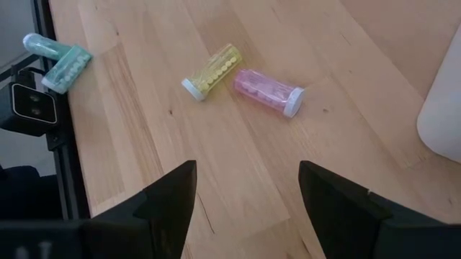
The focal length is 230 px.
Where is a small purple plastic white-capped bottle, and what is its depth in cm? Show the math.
Position in the image: (279, 96)
Edge pixels: (235, 80), (300, 104)
Size in pixels = sqrt((300 - 235)**2 + (104 - 80)**2) = 69 px
Actual size ~ 6.4 cm
Depth = focal length * actual size / size in pixels = 230 * 6.4 / 69 = 21.3 cm
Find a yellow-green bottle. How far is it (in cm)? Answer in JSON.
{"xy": [199, 83], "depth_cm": 22.9}
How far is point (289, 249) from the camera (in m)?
0.189
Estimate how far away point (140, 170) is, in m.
0.243
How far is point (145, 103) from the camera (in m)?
0.263
